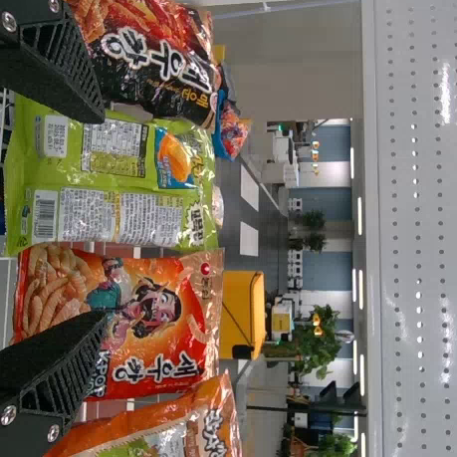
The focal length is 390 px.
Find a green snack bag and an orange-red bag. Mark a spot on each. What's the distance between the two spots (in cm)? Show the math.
Green snack bag: pixel (122, 180), depth ≈ 40.6 cm
Orange-red bag: pixel (162, 302), depth ≈ 42.2 cm
Offset in the image plane ≈ 13.5 cm
Depth offset = 42.2 − 40.6 = 1.6 cm
Distance = √(offset in the image plane² + depth offset²) = √(13.5² + 1.6²) = 13.6 cm
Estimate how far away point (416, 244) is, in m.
0.42
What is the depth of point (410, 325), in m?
0.41
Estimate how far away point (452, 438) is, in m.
0.39
